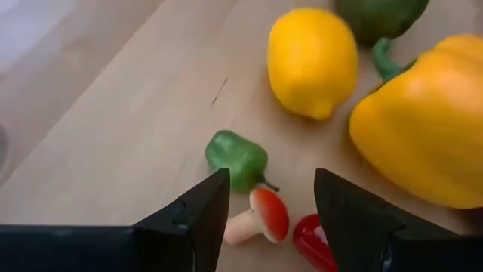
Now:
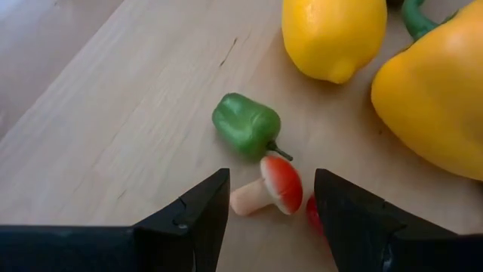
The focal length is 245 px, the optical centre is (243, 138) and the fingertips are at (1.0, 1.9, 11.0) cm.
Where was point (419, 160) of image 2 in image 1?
[398, 188]
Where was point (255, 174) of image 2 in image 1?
[245, 205]
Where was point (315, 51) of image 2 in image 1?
[297, 91]
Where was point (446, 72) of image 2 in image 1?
[412, 111]
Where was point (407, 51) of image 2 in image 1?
[378, 91]
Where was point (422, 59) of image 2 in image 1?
[391, 99]
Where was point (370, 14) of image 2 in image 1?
[344, 60]
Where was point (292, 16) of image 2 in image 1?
[277, 60]
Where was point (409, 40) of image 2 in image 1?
[380, 82]
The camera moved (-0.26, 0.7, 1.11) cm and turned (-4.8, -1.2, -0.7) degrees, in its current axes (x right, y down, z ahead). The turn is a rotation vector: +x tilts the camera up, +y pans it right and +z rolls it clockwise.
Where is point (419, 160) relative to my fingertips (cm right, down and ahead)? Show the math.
Match in image 1: (398, 188)
Lens distortion: small
With the camera's turn undone = (398, 188) rotated by (4.8, 1.2, 0.7) degrees = (403, 169)
Shift in x = 403 - 419 = -16 px
Pixels from centre = 403 - 243 = 160 px
Depth = (focal length * move right - pixels from centre * move ahead) / shift = (245 * (-0.26) - 160 * 1.11) / (-16) = (-63.7 - 177.6) / (-16) = -241.3 / (-16) = 15.1 cm
Right of the camera: about 11.0 cm
Down from the camera: about 1.4 cm
From the fingertips = (right, down, depth) - fingertips = (11.0, 1.4, 15.1) - (1.0, 1.9, 11.0) = (10.0, -0.5, 4.1) cm
Would closing now pinch that exact spot? no
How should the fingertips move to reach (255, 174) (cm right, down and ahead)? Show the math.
Match in image 1: (245, 205)
Lens distortion: small
With the camera's turn undone = (245, 205) rotated by (4.8, 1.2, 0.7) degrees = (249, 183)
Shift in y = 183 - 174 = 9 px, too small to triangulate
Depth by eye: about 13.2 cm
Right of the camera = (x - centre x) * depth / focal length = (255 - 243) * 13.2 / 245 = 0.6 cm
Down from the camera = (y - centre y) * depth / focal length = (174 - 138) * 13.2 / 245 = 1.9 cm
From the fingertips = (right, down, depth) - fingertips = (0.6, 1.9, 13.2) - (1.0, 1.9, 11.0) = (-0.4, 0.0, 2.2) cm
Would closing now pinch that exact spot? no
